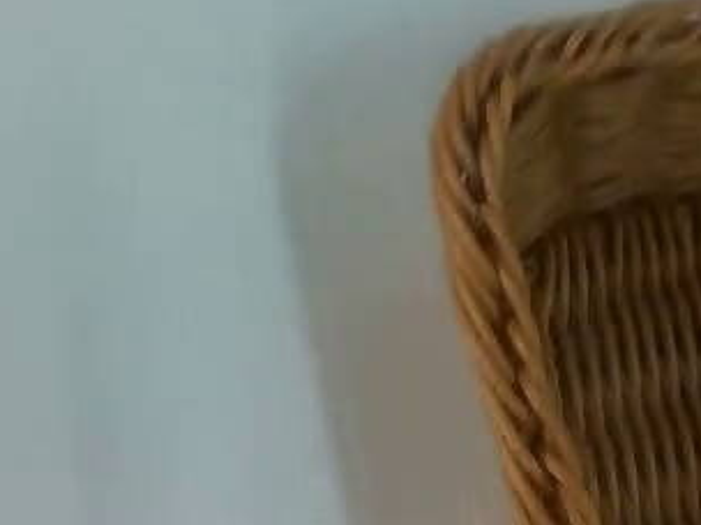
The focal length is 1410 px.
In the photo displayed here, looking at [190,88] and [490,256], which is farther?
[190,88]

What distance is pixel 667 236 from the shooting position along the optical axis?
36.9 centimetres

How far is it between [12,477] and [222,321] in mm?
61

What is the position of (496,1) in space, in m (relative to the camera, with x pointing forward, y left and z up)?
(0.386, -0.040, 0.071)

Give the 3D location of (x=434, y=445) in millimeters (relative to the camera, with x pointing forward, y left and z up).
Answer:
(345, -21, -45)

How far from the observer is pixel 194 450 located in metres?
0.326

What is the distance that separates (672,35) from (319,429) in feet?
0.401

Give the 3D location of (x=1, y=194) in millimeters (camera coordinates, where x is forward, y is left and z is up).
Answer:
(329, 82, 16)

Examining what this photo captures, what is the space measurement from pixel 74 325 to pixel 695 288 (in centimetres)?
15.8

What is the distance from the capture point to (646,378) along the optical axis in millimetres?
356

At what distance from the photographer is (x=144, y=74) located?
348 millimetres

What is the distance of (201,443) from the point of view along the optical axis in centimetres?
32.7

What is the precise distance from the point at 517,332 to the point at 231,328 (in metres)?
0.076

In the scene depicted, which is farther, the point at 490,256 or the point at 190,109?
the point at 190,109

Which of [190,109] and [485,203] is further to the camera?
[190,109]

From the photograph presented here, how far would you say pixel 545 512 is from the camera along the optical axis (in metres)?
0.286

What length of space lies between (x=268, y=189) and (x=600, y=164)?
0.083 m

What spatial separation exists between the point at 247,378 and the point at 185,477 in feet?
0.092

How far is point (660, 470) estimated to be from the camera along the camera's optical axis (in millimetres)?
351

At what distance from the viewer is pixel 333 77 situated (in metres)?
0.364

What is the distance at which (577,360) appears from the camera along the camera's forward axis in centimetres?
35.3
